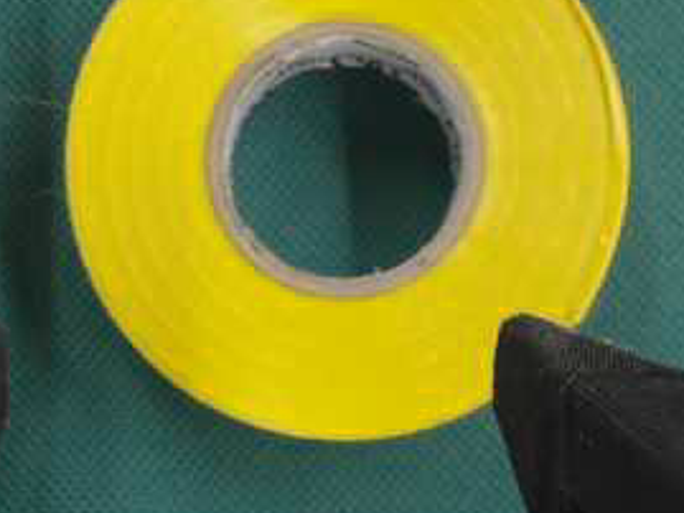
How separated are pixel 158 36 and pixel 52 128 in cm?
2.7

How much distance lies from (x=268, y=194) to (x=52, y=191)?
0.031 metres

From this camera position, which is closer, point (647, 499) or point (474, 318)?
point (647, 499)

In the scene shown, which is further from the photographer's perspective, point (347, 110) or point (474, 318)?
point (347, 110)

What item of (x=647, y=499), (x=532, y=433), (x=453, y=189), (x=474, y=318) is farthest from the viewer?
(x=453, y=189)

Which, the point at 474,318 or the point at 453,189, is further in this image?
the point at 453,189

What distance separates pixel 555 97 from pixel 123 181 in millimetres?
57

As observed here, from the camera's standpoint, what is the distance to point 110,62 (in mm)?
211

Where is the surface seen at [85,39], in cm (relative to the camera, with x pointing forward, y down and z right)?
(22.9, -3.1, -3.7)

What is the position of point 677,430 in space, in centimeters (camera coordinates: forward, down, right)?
(12.6, 1.3, 2.5)

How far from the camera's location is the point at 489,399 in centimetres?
21.0

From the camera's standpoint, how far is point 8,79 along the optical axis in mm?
229

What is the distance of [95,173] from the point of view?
21.0cm

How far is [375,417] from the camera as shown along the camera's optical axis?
209mm

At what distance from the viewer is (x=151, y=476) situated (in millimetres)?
225

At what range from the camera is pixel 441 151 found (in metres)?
0.231

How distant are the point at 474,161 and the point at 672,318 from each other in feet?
0.131

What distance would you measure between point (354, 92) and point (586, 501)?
10.4cm

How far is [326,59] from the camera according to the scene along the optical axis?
0.226 m

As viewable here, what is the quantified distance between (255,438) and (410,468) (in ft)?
0.072

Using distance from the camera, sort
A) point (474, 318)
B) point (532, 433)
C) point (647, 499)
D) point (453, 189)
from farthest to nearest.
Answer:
point (453, 189)
point (474, 318)
point (532, 433)
point (647, 499)

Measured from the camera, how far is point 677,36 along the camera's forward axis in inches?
9.22

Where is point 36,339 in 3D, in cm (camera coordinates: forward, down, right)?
(22.6, 1.2, -4.3)
